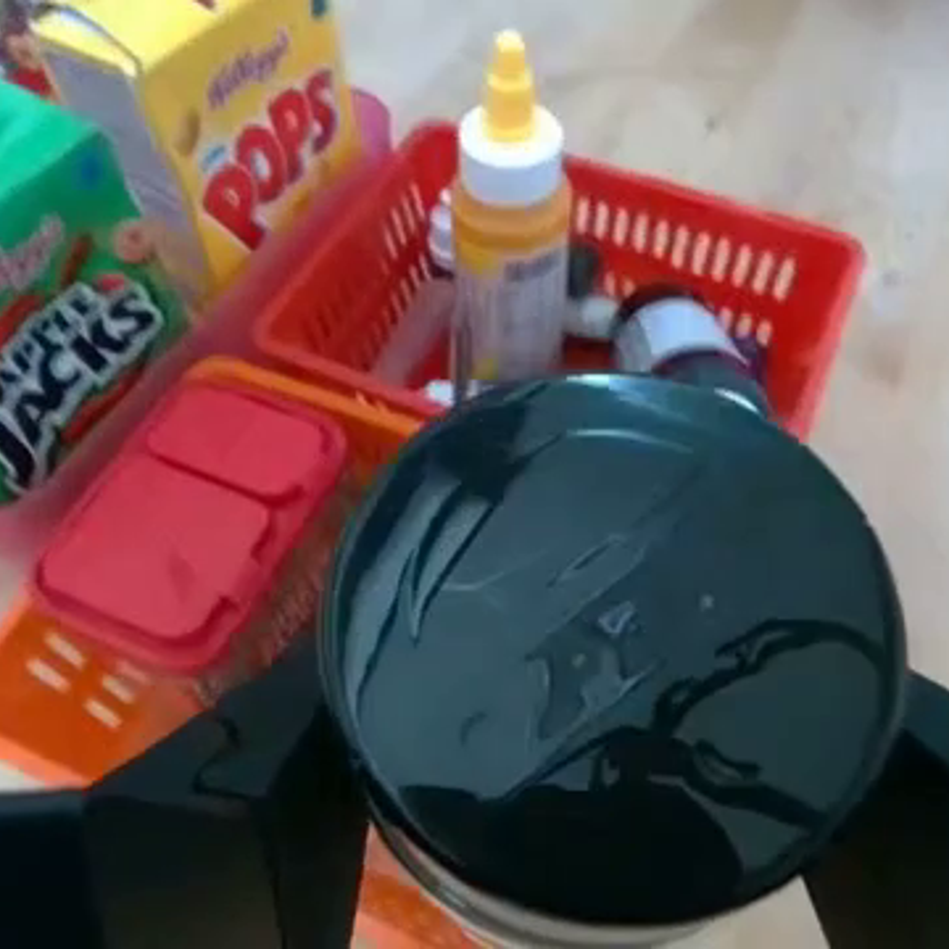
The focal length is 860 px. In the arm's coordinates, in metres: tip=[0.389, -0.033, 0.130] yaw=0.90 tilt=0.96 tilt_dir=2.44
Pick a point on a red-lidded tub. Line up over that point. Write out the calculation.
Red-lidded tub: pixel (196, 515)
Where the gripper would land: (568, 632)
Offset right in the image ≈ -0.069 m
Offset up in the image ≈ 0.049 m
Image right, in the arm's axes = (cos(yaw), sin(yaw)) = (cos(0.90), sin(0.90)) = (0.622, 0.783)
Image up, in the arm's axes = (-sin(yaw), cos(yaw)) = (-0.783, 0.622)
Move = offset right × image right + offset up × image up = -0.069 × (0.622, 0.783) + 0.049 × (-0.783, 0.622) = (-0.081, -0.024) m
Target = tip + move = (0.389, -0.033) + (-0.081, -0.024) = (0.308, -0.057) m
Distance to move = √((-0.081)² + (-0.024)²) = 0.084 m
Already lined up (within 0.02 m)? 0.084 ≥ 0.02, so no
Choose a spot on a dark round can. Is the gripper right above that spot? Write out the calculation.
Dark round can: pixel (615, 633)
Where the gripper would land: (568, 632)
Offset right in the image ≈ 0.000 m
Offset up in the image ≈ -0.016 m
Image right, in the arm's axes = (cos(yaw), sin(yaw)) = (cos(0.90), sin(0.90)) = (0.622, 0.783)
Image up, in the arm's axes = (-sin(yaw), cos(yaw)) = (-0.783, 0.622)
Move = offset right × image right + offset up × image up = 0.000 × (0.622, 0.783) + (-0.016) × (-0.783, 0.622) = (0.013, -0.010) m
Target = tip + move = (0.389, -0.033) + (0.013, -0.010) = (0.402, -0.043) m
Distance to move = √(0.013² + (-0.010)²) = 0.016 m
Lined up (within 0.02 m)? 0.016 < 0.02, so yes
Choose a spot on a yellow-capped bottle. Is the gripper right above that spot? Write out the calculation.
Yellow-capped bottle: pixel (504, 214)
Where the gripper would land: (568, 632)
Offset right in the image ≈ -0.005 m
Offset up in the image ≈ 0.142 m
Image right, in the arm's axes = (cos(yaw), sin(yaw)) = (cos(0.90), sin(0.90)) = (0.622, 0.783)
Image up, in the arm's axes = (-sin(yaw), cos(yaw)) = (-0.783, 0.622)
Move = offset right × image right + offset up × image up = -0.005 × (0.622, 0.783) + 0.142 × (-0.783, 0.622) = (-0.114, 0.084) m
Target = tip + move = (0.389, -0.033) + (-0.114, 0.084) = (0.275, 0.051) m
Distance to move = √((-0.114)² + 0.084²) = 0.142 m
Lined up (within 0.02 m)? 0.142 ≥ 0.02, so no
